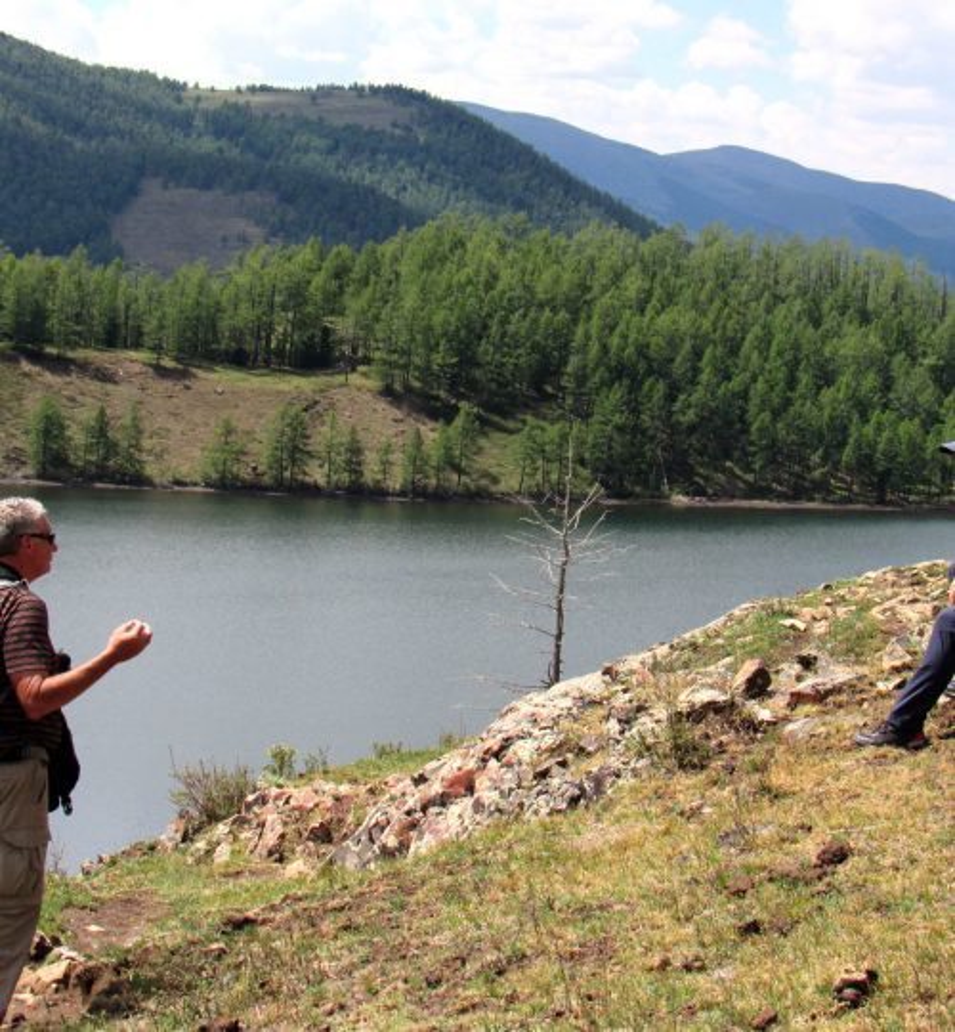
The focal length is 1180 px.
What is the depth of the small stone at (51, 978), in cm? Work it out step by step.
Opposite edges: (31, 985), (74, 970)
Actual size ≈ 33.9 cm
Size in the image = √((74 − 31)² + (985 − 970)²) = 46 px
Depth = focal length × actual size / size in the image = 1180 × 33.9 / 46 = 869.6 cm
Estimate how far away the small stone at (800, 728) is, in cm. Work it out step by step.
Opposite edges: (782, 733), (823, 726)
Actual size ≈ 42.9 cm
Size in the image = √((823 − 782)² + (733 − 726)²) = 42 px
Depth = focal length × actual size / size in the image = 1180 × 42.9 / 42 = 1205.3 cm
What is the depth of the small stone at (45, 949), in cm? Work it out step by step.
Opposite edges: (46, 933), (32, 963)
Actual size ≈ 27.3 cm
Size in the image = √((46 − 32)² + (963 − 933)²) = 33 px
Depth = focal length × actual size / size in the image = 1180 × 27.3 / 33 = 976.2 cm
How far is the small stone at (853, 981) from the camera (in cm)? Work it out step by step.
Opposite edges: (836, 979), (878, 981)
Actual size ≈ 23.6 cm
Size in the image = √((878 − 836)² + (981 − 979)²) = 42 px
Depth = focal length × actual size / size in the image = 1180 × 23.6 / 42 = 663.0 cm
